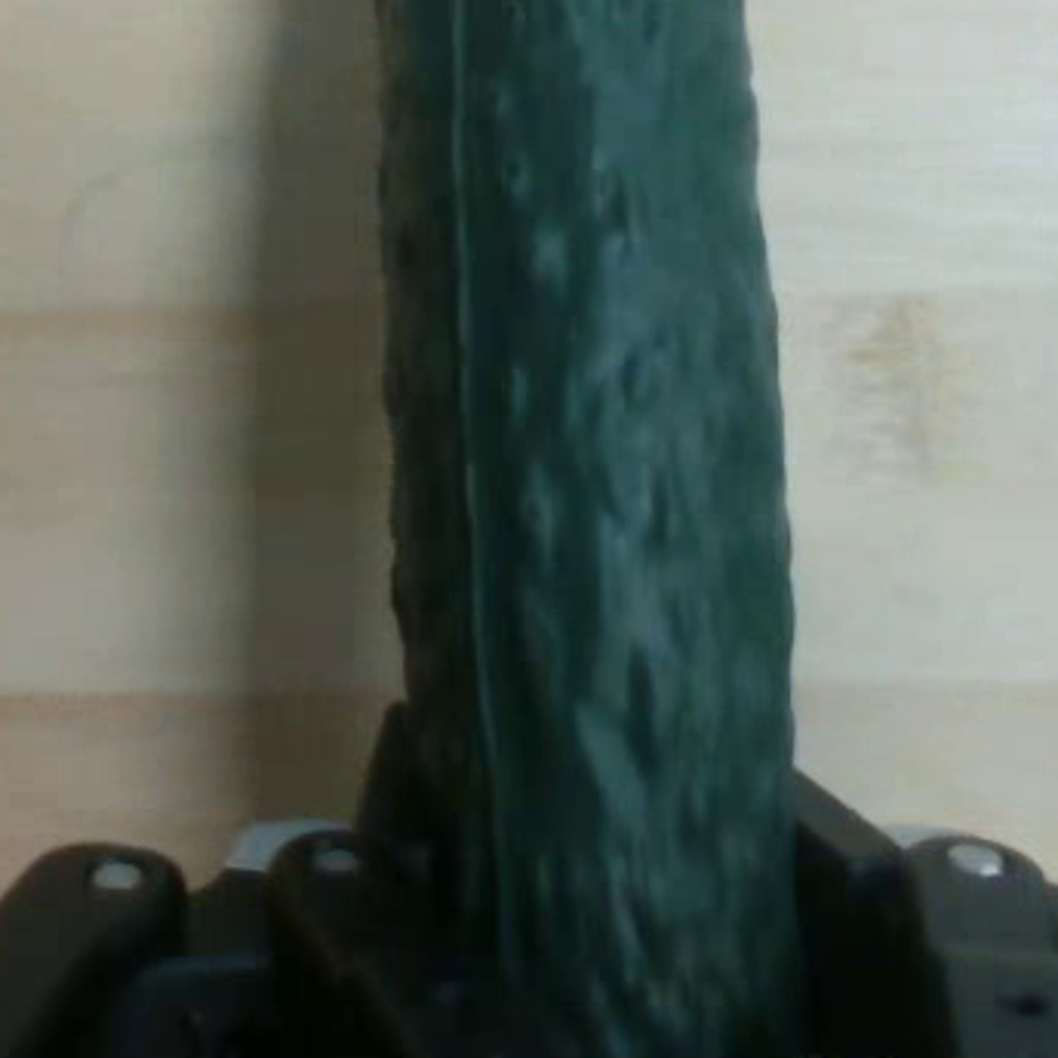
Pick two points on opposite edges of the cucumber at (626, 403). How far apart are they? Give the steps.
Actual size ≈ 3.2 cm
Endpoints: (389, 414), (779, 396)
Apparent size = √((779 − 389)² + (414 − 396)²) = 390 px
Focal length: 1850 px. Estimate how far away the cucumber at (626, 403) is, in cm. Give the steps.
Depth = focal length × actual size / apparent size = 1850 × 3.2 / 390 = 15.2 cm
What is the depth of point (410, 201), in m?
0.16
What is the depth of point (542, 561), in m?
0.14
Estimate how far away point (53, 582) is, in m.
0.22
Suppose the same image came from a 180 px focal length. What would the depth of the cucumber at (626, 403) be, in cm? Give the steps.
Depth = focal length × actual size / apparent size = 180 × 3.2 / 390 = 1.5 cm
